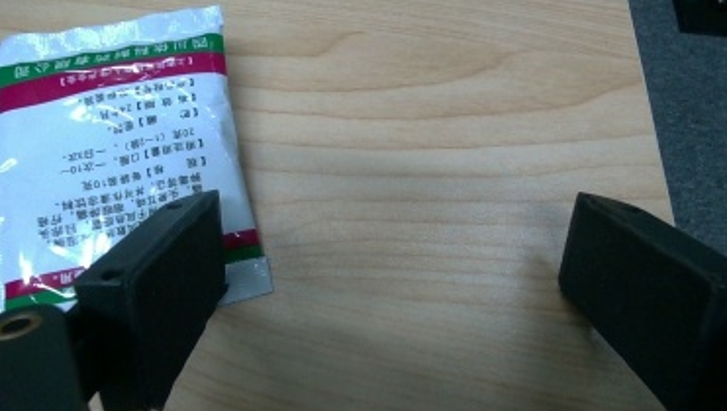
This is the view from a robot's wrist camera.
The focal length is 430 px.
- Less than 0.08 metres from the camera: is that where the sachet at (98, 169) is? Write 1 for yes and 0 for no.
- 0
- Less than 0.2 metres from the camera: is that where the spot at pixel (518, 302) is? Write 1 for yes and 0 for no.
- 1
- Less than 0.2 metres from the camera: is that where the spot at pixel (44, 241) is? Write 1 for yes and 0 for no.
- 1
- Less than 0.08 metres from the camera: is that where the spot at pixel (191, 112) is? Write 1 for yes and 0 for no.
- 0
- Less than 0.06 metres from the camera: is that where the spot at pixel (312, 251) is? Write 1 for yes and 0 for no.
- 0
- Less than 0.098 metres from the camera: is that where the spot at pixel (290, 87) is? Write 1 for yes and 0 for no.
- 0
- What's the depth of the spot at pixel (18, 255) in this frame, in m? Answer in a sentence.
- It's roughly 0.097 metres from the lens.
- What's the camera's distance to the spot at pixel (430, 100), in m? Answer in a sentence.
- It's about 0.127 metres away.
